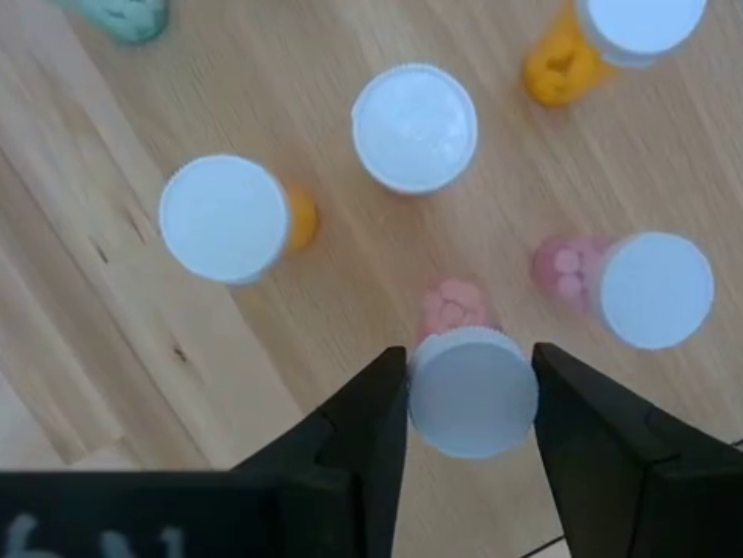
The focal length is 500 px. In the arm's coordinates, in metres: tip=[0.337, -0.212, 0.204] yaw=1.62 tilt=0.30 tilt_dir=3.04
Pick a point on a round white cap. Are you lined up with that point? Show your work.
Round white cap: at (472, 380)
Going straight down, the gripper lands at: (469, 366)
Error right in the picture ~ -0.001 m
Error up in the picture ~ 0.000 m
Picture right, in the arm's axes = (cos(yaw), sin(yaw)) = (cos(1.62), sin(1.62)) = (-0.049, 0.999)
Picture up, in the arm's axes = (-sin(yaw), cos(yaw)) = (-0.999, -0.049)
Move = error right * picture right + error up * picture up = -0.001 * (-0.049, 0.999) + 0.000 * (-0.999, -0.049) = (0.000, -0.001) m
New position = tip + move = (0.337, -0.212) + (0.000, -0.001) = (0.337, -0.213) m
Length of the move = sqrt(0.000**2 + (-0.001)**2) = 0.001 m
Lined up (within 0.02 m)? 0.001 < 0.02, so yes
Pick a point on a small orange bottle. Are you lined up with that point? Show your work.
Small orange bottle: at (607, 36)
Going straight down, the gripper lands at: (469, 366)
Error right in the picture ~ 0.027 m
Error up in the picture ~ 0.070 m
Picture right, in the arm's axes = (cos(yaw), sin(yaw)) = (cos(1.62), sin(1.62)) = (-0.049, 0.999)
Picture up, in the arm's axes = (-sin(yaw), cos(yaw)) = (-0.999, -0.049)
Move = error right * picture right + error up * picture up = 0.027 * (-0.049, 0.999) + 0.070 * (-0.999, -0.049) = (-0.071, 0.024) m
New position = tip + move = (0.337, -0.212) + (-0.071, 0.024) = (0.266, -0.188) m
Length of the move = sqrt((-0.071)**2 + 0.024**2) = 0.075 m
Lined up (within 0.02 m)? 0.075 >= 0.02, so no
